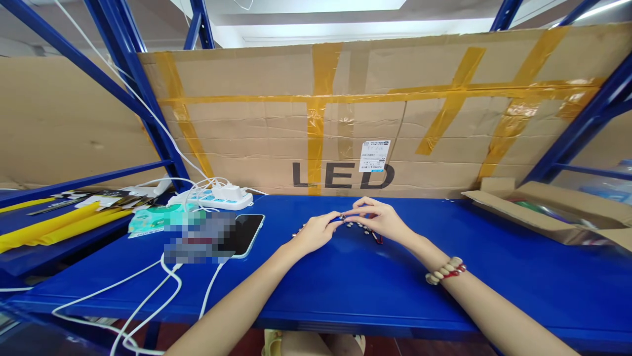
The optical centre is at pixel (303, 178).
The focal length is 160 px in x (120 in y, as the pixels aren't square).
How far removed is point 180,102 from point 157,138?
159mm

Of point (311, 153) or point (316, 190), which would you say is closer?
point (311, 153)

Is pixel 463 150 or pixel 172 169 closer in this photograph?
pixel 463 150

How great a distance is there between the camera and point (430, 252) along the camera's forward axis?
235 mm

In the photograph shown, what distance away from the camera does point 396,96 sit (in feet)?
1.285

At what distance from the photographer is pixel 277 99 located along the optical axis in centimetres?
41.5

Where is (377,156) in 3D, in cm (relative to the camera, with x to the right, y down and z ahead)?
(22.5, -8.9, 47.5)

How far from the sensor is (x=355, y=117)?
0.419m

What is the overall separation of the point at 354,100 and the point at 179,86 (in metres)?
0.462

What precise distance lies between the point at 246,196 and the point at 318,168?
0.263 meters

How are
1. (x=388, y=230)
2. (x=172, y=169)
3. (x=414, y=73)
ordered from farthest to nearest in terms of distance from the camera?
1. (x=172, y=169)
2. (x=414, y=73)
3. (x=388, y=230)

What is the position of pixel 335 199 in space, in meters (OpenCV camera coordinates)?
(0.121, 0.101, 0.581)

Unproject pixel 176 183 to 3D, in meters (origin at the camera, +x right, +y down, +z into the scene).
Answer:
(-0.455, 0.024, 0.557)

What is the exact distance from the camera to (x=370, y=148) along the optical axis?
461mm

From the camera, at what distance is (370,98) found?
0.398m

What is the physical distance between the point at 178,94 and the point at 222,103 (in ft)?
0.387

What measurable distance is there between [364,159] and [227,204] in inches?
17.70

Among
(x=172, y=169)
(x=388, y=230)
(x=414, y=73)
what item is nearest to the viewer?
(x=388, y=230)

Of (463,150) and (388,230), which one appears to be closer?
(388,230)

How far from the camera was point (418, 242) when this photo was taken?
0.245 metres

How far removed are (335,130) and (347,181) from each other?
221 millimetres

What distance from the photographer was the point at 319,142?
46.5 cm

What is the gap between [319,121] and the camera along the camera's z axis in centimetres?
43.1
